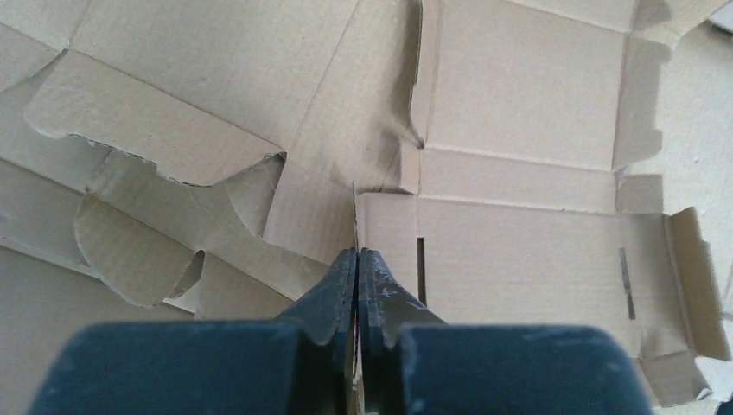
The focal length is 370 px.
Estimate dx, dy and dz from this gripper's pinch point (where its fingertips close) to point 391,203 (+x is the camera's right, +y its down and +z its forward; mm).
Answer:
(12, -22, 13)

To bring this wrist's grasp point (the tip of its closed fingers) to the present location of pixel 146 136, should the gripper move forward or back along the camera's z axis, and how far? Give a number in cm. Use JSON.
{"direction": "back", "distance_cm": 2.9}

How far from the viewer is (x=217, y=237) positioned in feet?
0.524

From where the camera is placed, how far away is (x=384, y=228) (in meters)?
0.159

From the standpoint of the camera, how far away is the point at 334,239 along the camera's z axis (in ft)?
0.496

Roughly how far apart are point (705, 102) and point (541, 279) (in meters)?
0.163

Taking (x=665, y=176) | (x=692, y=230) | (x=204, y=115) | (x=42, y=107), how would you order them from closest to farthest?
(x=42, y=107) < (x=204, y=115) < (x=692, y=230) < (x=665, y=176)

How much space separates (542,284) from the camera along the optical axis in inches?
7.11

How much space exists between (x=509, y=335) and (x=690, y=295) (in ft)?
0.726

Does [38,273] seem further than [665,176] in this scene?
No

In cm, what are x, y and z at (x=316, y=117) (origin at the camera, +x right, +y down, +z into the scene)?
(-2.1, -3.8, 15.2)

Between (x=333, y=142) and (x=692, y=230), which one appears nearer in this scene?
(x=333, y=142)

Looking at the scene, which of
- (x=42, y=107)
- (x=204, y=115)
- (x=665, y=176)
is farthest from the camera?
(x=665, y=176)

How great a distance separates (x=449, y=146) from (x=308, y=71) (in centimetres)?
7.2

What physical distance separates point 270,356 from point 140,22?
149 mm

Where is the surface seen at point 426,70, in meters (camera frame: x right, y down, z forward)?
(0.026, -0.063, 0.165)

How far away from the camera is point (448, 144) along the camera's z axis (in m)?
0.174

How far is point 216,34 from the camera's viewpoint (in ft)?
0.458

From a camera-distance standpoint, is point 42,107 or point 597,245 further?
point 597,245

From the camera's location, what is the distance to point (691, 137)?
22.3 cm

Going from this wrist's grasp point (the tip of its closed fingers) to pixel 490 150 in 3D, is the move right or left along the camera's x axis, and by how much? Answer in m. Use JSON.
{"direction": "right", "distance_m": 0.061}

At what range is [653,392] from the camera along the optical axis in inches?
7.22

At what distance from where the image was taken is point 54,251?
0.451ft

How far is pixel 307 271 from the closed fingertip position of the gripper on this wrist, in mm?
30

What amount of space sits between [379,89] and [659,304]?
182 millimetres

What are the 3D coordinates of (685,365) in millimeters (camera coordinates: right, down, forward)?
(159, 77, 185)

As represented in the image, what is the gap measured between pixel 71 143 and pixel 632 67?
0.275 meters
